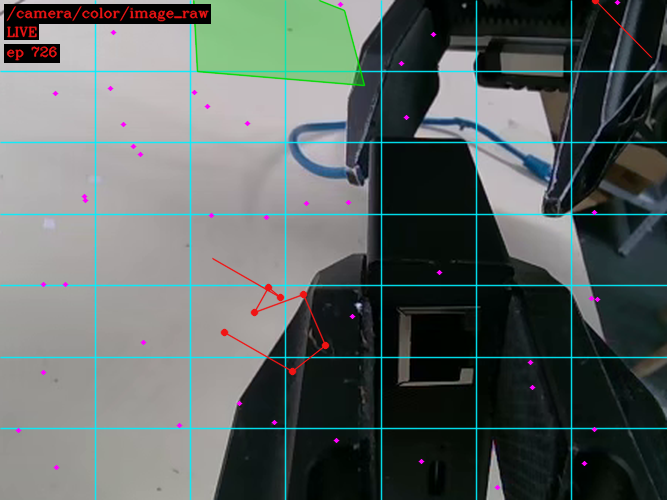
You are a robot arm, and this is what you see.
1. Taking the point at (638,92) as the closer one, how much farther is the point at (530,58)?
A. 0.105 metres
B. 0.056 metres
B
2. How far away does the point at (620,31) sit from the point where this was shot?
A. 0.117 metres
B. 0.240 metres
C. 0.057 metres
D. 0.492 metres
A
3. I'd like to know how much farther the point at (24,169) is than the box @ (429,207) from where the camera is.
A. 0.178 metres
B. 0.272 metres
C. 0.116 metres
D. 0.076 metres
A
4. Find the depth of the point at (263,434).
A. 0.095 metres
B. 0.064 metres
B
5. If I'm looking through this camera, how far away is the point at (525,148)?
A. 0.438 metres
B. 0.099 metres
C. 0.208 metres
A
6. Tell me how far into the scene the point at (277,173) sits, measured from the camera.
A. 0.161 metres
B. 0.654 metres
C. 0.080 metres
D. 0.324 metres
D
